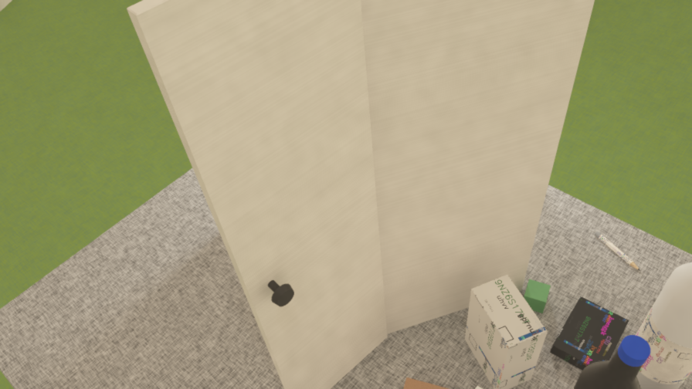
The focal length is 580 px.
The box near x=588, y=334 has a depth from the camera of 94.8 centimetres.
From the look of it, the spot at x=397, y=316 is 97.6 centimetres from the camera.
The camera is separated from the pencil near x=615, y=250 by 107.2 centimetres.
In camera coordinates, the block near x=537, y=295 has a depth of 99.3 centimetres.
The spot at x=387, y=286 sits 90.0 centimetres from the camera.
The spot at x=537, y=243 and the pencil near x=615, y=250 are 13.9 centimetres apart.
The range from the camera to the spot at x=537, y=243 is 110.8 centimetres.
From where the picture was taken, the spot at x=525, y=380 is about 92.9 centimetres away.
